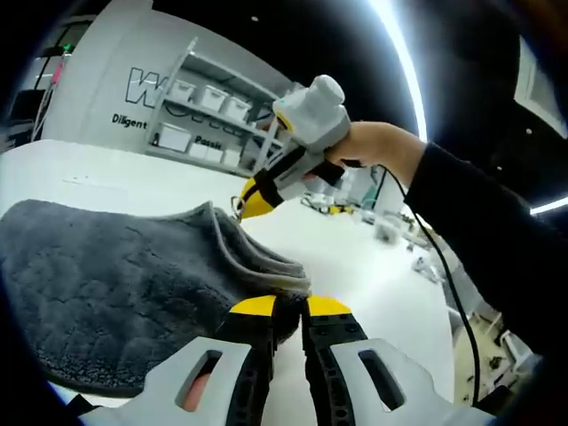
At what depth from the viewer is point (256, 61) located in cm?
225.6

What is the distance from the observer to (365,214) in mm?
1297

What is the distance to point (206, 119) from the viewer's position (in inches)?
87.79

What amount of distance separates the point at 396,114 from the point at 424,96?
980 mm

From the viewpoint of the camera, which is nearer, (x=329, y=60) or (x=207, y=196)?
(x=207, y=196)

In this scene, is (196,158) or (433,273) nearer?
(433,273)

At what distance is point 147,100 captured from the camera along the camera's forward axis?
1.55 m

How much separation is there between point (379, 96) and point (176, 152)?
3289 millimetres

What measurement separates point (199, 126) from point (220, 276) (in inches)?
105.35

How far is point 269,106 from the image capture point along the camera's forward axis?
2.68 metres

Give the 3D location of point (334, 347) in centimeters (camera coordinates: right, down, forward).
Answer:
(1.9, 5.6, 6.1)

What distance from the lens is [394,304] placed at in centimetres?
25.3

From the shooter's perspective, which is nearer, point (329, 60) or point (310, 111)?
point (310, 111)

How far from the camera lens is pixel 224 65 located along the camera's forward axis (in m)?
2.00

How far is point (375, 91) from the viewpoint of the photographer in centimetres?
250.0

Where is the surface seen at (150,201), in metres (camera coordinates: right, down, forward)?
(-0.256, -0.018, 0.284)

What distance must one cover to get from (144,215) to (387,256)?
666 mm

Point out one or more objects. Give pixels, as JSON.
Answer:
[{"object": "dark sleeve", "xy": [484, 231]}, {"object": "towel", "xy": [115, 284]}]
